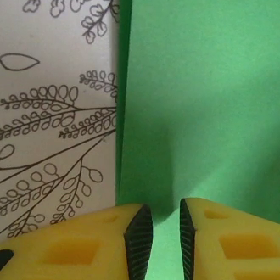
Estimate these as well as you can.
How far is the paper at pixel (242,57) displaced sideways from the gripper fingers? 2.4 centimeters to the right.
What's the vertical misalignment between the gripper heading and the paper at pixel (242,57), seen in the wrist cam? 3.9 centimeters up.
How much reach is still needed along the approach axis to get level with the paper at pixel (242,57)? 2.1 centimeters.
